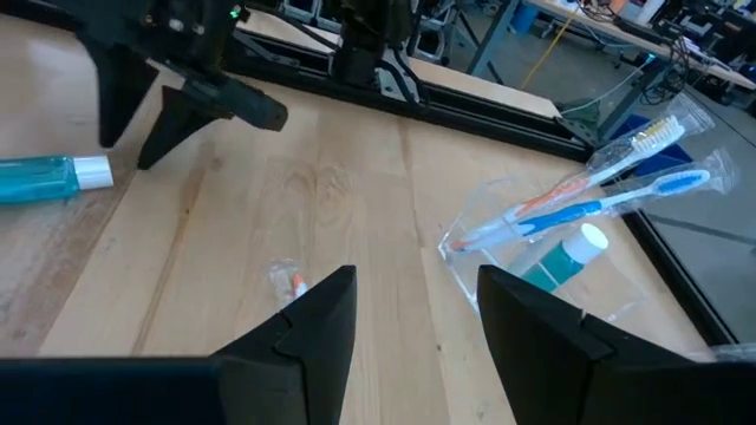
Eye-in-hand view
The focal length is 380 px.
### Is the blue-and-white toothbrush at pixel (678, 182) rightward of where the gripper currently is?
yes

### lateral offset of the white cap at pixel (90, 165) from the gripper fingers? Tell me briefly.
Maybe 21.1 centimeters left.

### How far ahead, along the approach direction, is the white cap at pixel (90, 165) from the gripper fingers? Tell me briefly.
Close to 16.2 centimeters.

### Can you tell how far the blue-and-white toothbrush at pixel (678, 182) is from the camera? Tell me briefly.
25.7 centimeters from the camera.

